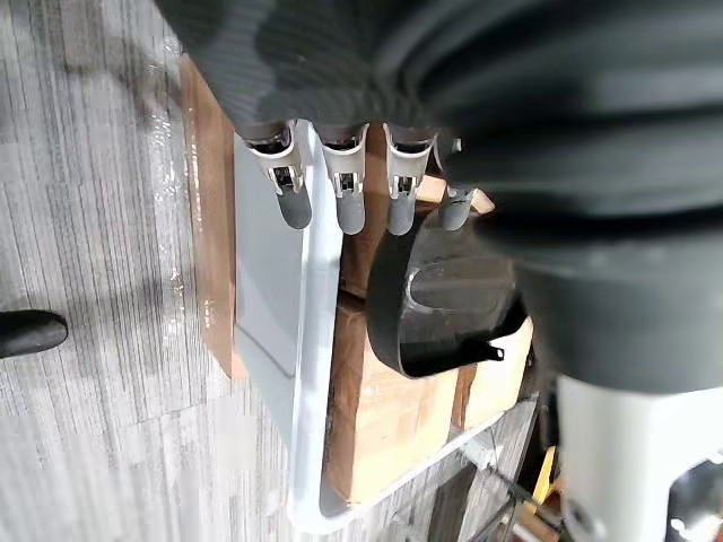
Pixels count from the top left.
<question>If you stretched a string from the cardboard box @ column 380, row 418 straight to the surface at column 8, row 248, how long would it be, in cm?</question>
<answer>60.3 cm.</answer>
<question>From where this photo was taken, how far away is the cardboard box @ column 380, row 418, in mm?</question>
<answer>346 mm.</answer>
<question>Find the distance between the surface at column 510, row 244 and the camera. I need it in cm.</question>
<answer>6.2 cm.</answer>
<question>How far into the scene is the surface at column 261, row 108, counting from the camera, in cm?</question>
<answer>8.6 cm.</answer>
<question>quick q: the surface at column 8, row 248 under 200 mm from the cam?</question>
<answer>Nope.</answer>
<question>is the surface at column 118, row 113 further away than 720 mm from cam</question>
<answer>Nope.</answer>
